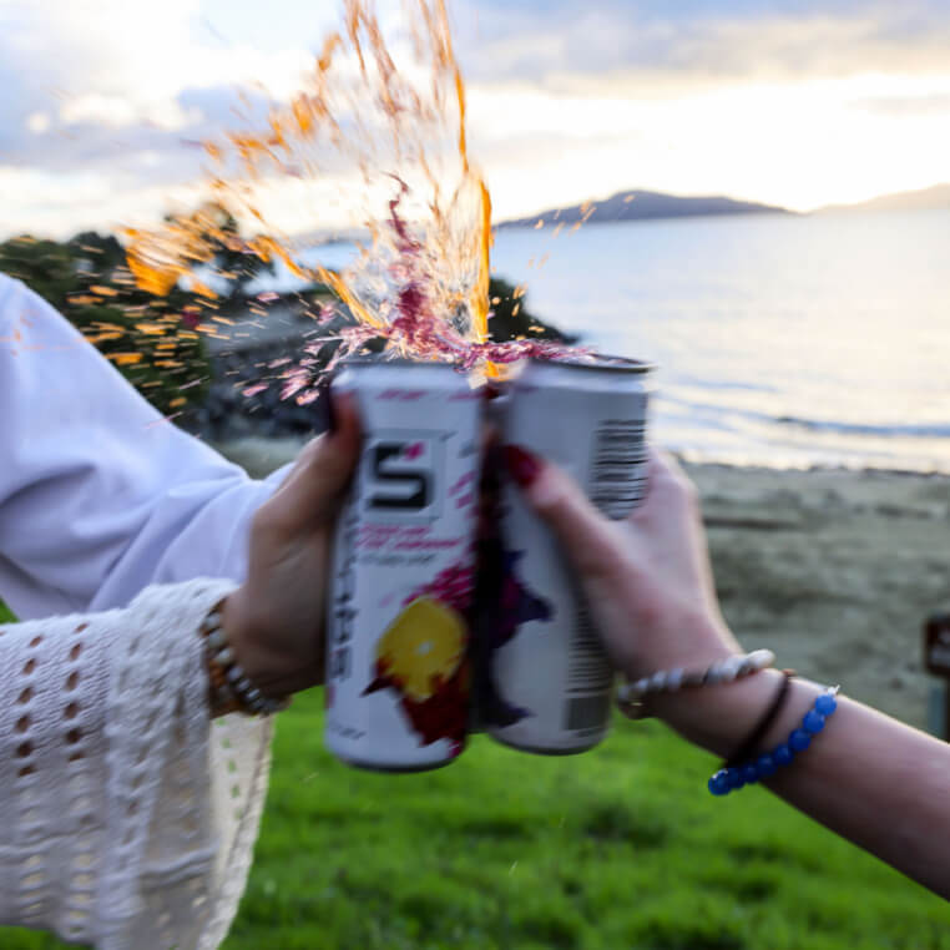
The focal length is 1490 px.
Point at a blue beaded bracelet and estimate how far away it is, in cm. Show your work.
Pixel: (778, 752)
Opposite edges: (714, 794), (837, 703)
Span in pixels = sqrt((837 - 714)^2 + (794 - 703)^2) = 153 px
True span: about 5.9 cm
Distance = focal length * true span / span in pixels = 1490 * 5.9 / 153 = 57.5 cm
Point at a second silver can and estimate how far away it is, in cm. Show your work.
Pixel: (537, 570)
Opposite edges: (534, 749), (586, 360)
Span in pixels = sqrt((586 - 534)^2 + (749 - 360)^2) = 392 px
True span: about 15.8 cm
Distance = focal length * true span / span in pixels = 1490 * 15.8 / 392 = 60.1 cm
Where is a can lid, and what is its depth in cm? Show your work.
Pixel: (596, 363)
Opposite edges: (530, 359), (655, 367)
Span in pixels = sqrt((655 - 530)^2 + (367 - 359)^2) = 125 px
True span: about 5.1 cm
Distance = focal length * true span / span in pixels = 1490 * 5.1 / 125 = 60.8 cm
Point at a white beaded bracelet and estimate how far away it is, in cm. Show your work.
Pixel: (688, 680)
Opposite edges: (617, 701), (774, 655)
Span in pixels = sqrt((774 - 617)^2 + (701 - 655)^2) = 164 px
True span: about 6.2 cm
Distance = focal length * true span / span in pixels = 1490 * 6.2 / 164 = 56.3 cm
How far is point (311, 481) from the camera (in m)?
0.60
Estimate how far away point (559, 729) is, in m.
0.60
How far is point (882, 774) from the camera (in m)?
0.57
